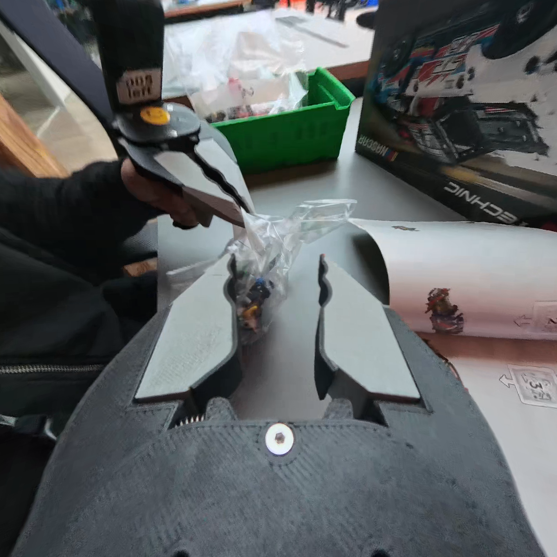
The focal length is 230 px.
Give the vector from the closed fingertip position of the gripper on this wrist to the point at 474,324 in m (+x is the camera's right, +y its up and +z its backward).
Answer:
(0.180, -0.056, -0.061)

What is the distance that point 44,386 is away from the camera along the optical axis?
0.720 ft

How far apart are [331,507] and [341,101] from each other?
55.7cm

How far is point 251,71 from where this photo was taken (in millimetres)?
460

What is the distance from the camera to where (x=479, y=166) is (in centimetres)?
31.3

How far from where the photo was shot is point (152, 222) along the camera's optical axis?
0.460 m

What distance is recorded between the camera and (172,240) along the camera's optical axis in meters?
0.385

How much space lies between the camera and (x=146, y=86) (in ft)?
0.690

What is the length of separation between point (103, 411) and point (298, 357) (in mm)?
215

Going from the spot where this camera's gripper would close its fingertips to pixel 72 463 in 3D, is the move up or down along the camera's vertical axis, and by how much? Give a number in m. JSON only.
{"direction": "down", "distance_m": 0.053}

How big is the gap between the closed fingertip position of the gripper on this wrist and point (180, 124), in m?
0.179

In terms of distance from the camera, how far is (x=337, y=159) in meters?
0.483

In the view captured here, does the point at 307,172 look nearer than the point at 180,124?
No

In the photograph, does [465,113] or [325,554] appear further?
[465,113]

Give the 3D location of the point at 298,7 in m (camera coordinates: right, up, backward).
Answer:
(0.344, 4.559, -3.926)

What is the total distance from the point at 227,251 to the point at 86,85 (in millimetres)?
1170

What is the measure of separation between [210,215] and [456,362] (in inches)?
11.05

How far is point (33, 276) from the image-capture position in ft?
0.856

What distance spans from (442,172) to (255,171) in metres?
0.324

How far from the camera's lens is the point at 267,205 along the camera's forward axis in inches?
16.34

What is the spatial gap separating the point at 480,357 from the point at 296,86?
0.580m

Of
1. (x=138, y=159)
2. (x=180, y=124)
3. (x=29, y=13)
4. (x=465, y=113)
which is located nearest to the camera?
(x=138, y=159)

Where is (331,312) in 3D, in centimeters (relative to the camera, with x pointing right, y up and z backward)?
(2.1, -1.3, -9.1)

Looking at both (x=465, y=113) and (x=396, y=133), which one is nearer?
(x=465, y=113)

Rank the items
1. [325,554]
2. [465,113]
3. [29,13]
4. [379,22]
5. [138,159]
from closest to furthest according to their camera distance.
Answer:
[325,554], [138,159], [465,113], [379,22], [29,13]

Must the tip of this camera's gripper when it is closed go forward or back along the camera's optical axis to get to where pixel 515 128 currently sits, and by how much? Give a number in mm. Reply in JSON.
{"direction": "forward", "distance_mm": 113}

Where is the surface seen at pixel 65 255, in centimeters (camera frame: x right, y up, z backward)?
(-30.7, 3.4, -33.7)
